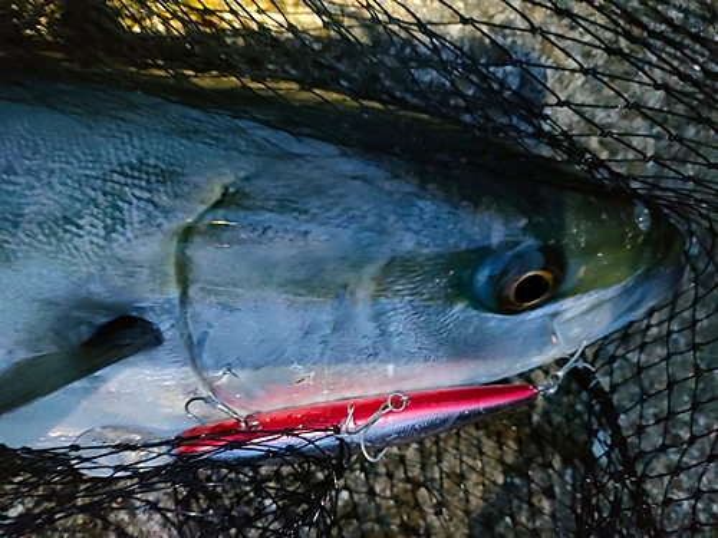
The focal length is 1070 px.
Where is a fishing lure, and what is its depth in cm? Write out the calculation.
Pixel: (352, 425)
Edges: (177, 451), (539, 393)
Size in the image = sqrt((539 - 177)^2 + (451 - 393)^2) = 367 px
Physical size: about 14.0 cm
Depth = focal length * physical size / size in the image = 1070 * 14.0 / 367 = 40.8 cm
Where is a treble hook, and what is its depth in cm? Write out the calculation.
Pixel: (372, 422)
Edges: (349, 439), (401, 393)
Size in the image = sqrt((401 - 349)^2 + (439 - 393)^2) = 69 px
Physical size: about 2.6 cm
Depth = focal length * physical size / size in the image = 1070 * 2.6 / 69 = 40.3 cm
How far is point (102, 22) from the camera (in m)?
0.412
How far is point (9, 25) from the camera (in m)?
0.413
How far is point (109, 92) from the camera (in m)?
0.392
